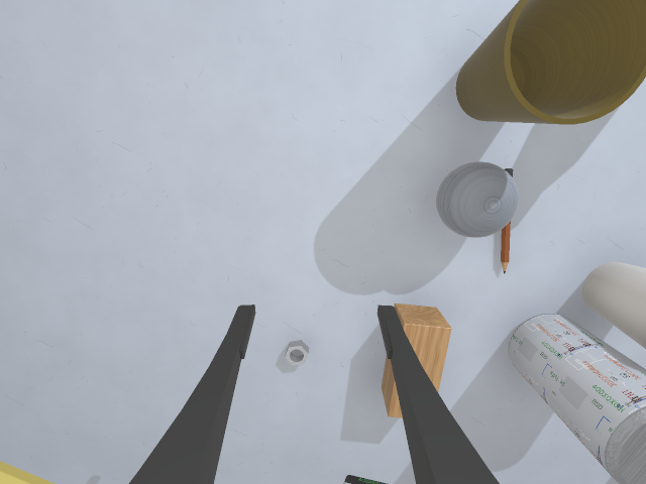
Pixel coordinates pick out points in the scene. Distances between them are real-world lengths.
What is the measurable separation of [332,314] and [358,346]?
41mm

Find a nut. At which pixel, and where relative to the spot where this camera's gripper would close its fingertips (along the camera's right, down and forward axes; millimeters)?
(295, 358), offset (-23, 82, 183)

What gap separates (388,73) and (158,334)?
0.304 m

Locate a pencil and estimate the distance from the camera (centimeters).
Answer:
[506, 239], 28.7 centimeters

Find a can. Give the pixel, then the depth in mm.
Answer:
[586, 390], 226 mm

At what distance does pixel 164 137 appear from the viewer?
10.93 inches

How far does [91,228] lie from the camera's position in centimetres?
29.7

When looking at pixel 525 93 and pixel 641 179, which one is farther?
pixel 641 179

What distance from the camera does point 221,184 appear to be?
28.6 cm

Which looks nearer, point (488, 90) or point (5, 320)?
point (488, 90)

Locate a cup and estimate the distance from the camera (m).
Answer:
[556,63], 0.228 m

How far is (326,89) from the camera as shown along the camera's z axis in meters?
0.267

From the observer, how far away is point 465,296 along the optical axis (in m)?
0.307

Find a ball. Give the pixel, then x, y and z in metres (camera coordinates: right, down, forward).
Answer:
(476, 200), at (0.105, -0.028, 0.232)

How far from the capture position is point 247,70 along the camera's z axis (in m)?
0.264

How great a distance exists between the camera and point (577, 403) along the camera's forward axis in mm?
228

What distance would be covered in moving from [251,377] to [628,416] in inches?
11.06

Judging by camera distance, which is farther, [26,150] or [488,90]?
[26,150]

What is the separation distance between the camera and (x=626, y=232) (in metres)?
0.290

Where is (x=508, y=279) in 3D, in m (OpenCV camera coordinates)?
(0.164, 0.034, 0.302)

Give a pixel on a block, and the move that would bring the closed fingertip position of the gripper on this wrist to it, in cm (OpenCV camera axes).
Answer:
[426, 346], offset (8.6, 5.8, 14.0)

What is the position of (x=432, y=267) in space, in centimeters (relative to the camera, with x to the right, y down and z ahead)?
(9.7, 2.3, 30.1)

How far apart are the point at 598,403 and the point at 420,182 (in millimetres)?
191
